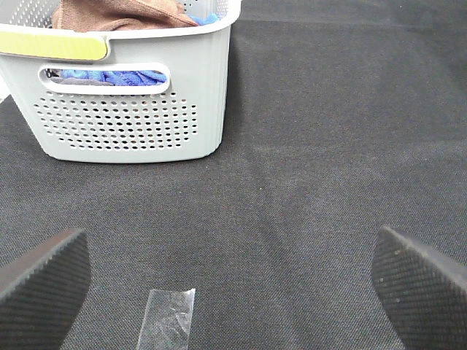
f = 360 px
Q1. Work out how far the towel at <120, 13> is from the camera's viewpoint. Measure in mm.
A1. 465

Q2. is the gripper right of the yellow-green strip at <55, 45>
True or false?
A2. true

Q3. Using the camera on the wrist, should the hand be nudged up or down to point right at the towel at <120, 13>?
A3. up

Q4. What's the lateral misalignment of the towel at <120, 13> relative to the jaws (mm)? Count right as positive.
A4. -137

